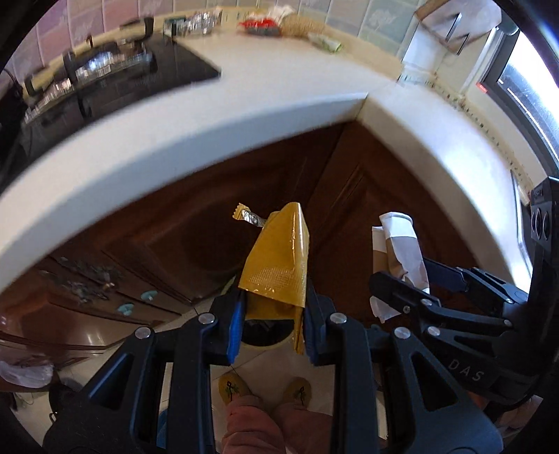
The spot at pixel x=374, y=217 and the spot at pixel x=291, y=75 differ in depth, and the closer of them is the spot at pixel x=291, y=75.
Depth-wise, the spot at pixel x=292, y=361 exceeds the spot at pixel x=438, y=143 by 48.9 cm.
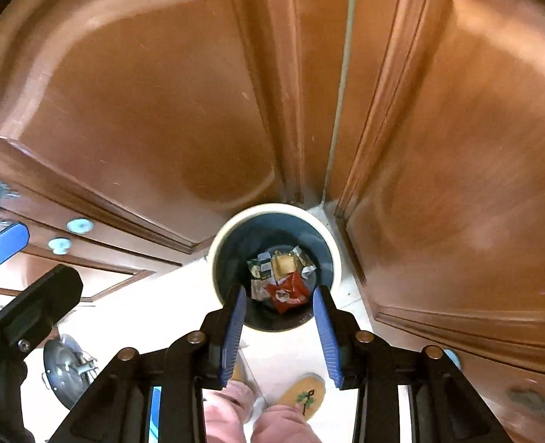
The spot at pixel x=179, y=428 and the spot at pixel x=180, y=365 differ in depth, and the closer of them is the spot at pixel x=179, y=428.
